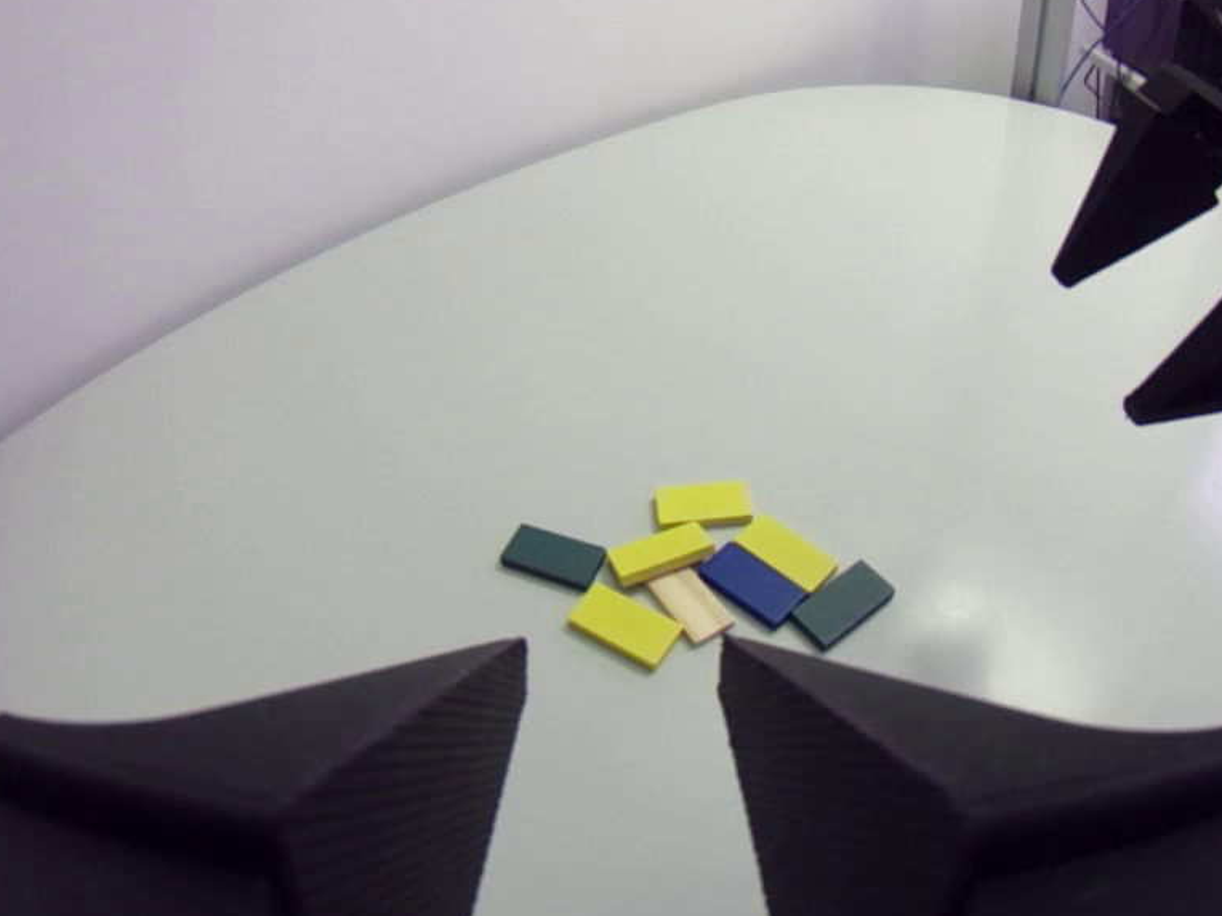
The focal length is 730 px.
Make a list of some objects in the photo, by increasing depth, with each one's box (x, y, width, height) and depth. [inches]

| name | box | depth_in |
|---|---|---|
| yellow block | [567, 583, 115, 88] | 11.1 |
| dark green block | [791, 562, 104, 88] | 11.2 |
| beige wooden block | [647, 568, 87, 76] | 11.5 |
| blue block | [697, 543, 109, 86] | 11.7 |
| yellow block | [609, 524, 107, 62] | 11.9 |
| yellow block | [735, 516, 101, 77] | 12.1 |
| dark green block | [500, 524, 105, 67] | 12.1 |
| yellow block | [655, 480, 98, 47] | 12.7 |

